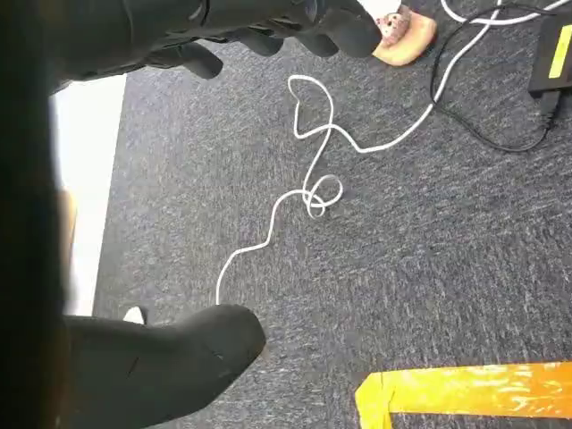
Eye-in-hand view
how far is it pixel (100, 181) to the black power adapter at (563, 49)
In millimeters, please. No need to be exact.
1443

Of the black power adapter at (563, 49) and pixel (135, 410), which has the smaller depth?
pixel (135, 410)

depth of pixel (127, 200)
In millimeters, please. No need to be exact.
1301

